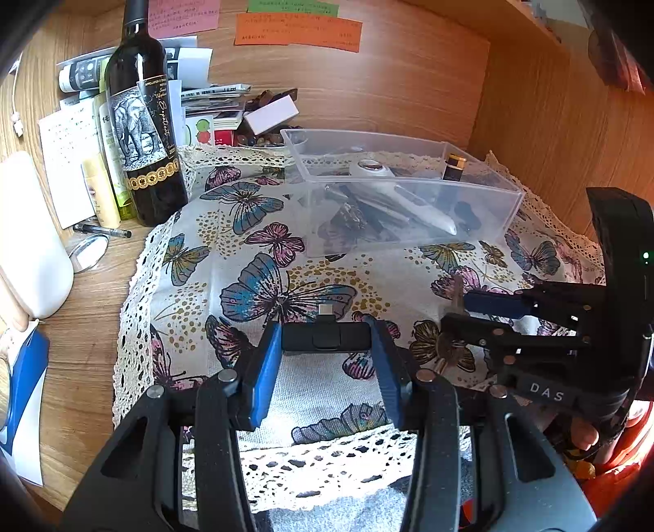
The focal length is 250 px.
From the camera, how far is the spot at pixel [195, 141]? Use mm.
about 256 millimetres
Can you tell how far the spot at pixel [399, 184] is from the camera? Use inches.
about 6.9 inches
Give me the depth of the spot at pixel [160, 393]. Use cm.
about 6.0 centimetres
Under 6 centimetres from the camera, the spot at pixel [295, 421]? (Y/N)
N
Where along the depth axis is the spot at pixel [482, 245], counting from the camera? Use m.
about 0.256 metres
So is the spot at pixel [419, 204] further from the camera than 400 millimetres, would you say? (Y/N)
N
